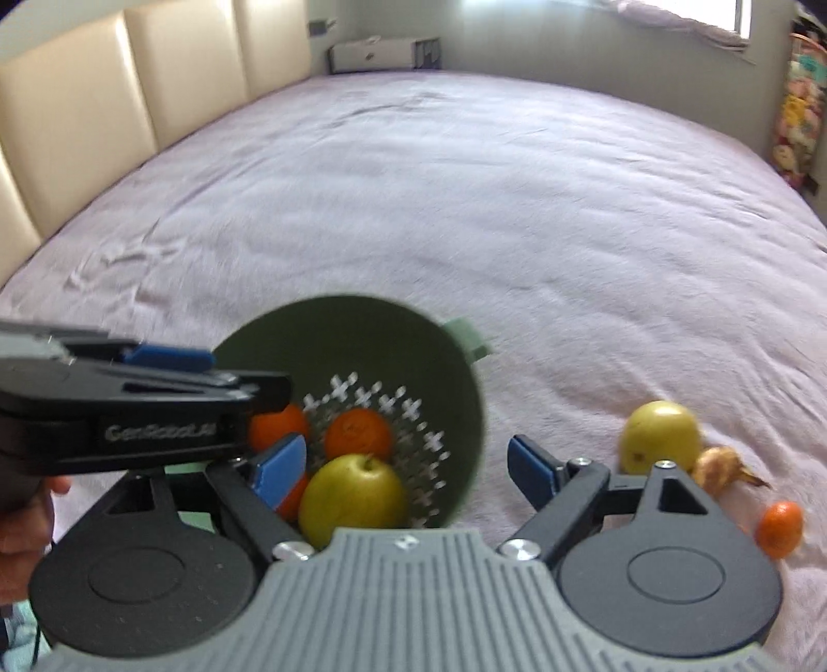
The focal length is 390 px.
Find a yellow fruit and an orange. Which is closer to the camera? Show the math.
Yellow fruit: at (661, 430), depth ≈ 21.3 cm
Orange: at (360, 430), depth ≈ 24.7 cm
Depths: 21.3 < 24.7
Closer: yellow fruit
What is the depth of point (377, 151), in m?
0.669
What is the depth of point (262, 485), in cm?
9.6
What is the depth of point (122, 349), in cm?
14.7
